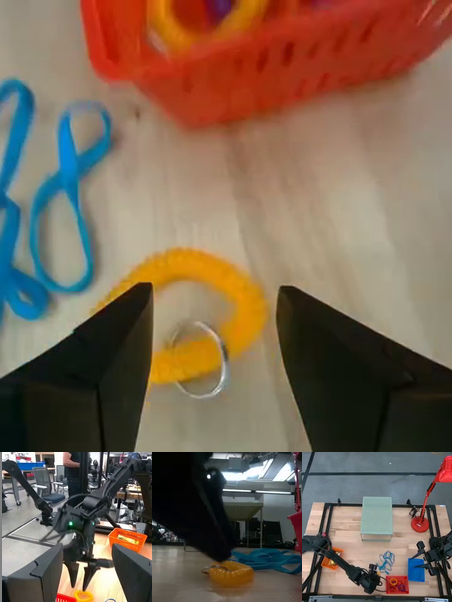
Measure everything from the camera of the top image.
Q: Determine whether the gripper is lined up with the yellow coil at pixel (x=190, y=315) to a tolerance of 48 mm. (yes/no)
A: yes
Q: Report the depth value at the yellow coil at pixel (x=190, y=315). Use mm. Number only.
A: 149
